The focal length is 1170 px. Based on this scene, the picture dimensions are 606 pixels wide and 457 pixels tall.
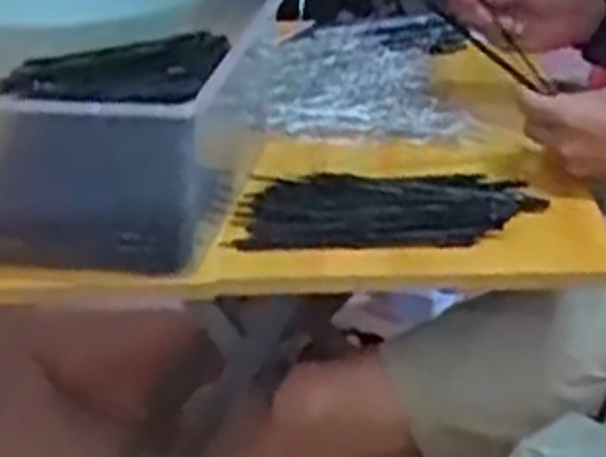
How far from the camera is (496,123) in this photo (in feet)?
3.358

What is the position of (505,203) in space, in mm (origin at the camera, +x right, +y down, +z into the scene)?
(155, -19, 894)

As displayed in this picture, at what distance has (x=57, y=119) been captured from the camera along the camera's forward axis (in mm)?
755

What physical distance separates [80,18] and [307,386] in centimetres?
35.7

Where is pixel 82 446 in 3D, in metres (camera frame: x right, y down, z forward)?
(-0.251, 0.247, 1.323)

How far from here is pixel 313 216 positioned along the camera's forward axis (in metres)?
0.894

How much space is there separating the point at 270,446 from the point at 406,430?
0.362ft

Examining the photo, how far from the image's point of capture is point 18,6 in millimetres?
994

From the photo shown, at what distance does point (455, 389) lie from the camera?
938mm

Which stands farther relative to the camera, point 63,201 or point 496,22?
point 496,22

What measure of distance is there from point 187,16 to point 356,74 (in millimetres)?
186

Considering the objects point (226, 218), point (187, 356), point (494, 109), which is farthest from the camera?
point (187, 356)

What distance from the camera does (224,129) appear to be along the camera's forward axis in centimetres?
96.1

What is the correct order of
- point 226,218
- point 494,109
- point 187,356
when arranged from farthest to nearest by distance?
point 187,356, point 494,109, point 226,218

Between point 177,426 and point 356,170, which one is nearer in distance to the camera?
point 356,170

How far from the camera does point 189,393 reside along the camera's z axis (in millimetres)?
1297

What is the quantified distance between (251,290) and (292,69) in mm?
291

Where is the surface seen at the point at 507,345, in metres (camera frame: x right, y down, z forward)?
(0.167, 0.095, 0.950)

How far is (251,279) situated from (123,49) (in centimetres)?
26.0

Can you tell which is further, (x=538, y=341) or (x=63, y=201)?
(x=538, y=341)

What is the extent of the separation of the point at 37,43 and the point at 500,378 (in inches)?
18.68

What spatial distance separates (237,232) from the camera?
0.886m

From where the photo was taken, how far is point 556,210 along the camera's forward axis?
904mm
